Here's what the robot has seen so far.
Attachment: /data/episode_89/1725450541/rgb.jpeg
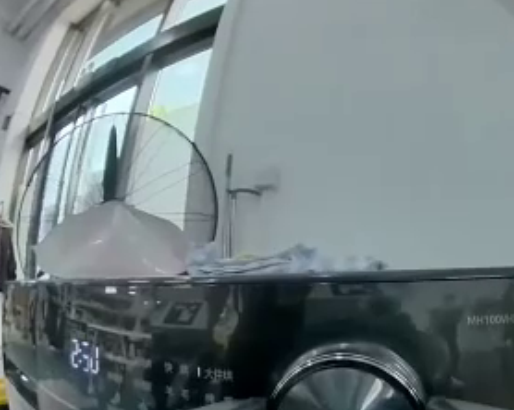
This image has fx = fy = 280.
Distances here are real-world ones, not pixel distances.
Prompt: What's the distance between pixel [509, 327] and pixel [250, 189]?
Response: around 1007 millimeters

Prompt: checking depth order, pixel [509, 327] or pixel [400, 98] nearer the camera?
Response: pixel [509, 327]

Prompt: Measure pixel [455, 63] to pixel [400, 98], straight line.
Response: around 259 millimeters

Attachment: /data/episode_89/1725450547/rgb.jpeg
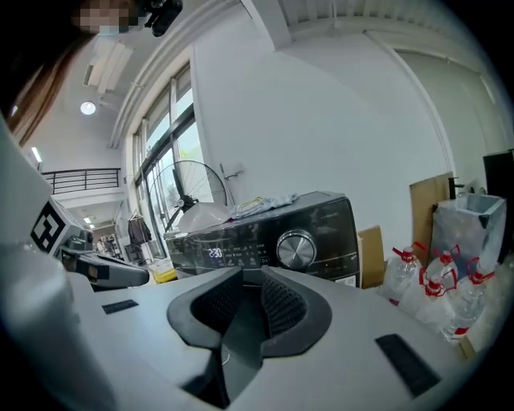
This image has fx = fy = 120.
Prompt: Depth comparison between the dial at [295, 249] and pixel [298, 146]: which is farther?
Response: pixel [298, 146]

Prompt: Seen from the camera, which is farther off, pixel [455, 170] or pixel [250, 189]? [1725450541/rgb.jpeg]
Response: pixel [250, 189]

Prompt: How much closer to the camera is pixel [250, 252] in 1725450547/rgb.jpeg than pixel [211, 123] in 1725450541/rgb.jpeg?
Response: 1028 millimeters

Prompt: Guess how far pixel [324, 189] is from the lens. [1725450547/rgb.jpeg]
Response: around 818 millimeters

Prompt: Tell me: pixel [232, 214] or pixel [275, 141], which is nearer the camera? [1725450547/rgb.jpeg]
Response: pixel [232, 214]

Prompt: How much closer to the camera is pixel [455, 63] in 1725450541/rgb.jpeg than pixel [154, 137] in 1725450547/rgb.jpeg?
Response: 1307 millimeters

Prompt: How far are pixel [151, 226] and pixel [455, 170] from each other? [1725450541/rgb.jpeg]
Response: around 836 millimeters

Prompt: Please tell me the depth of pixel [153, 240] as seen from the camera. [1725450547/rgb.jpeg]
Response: around 2486 millimeters

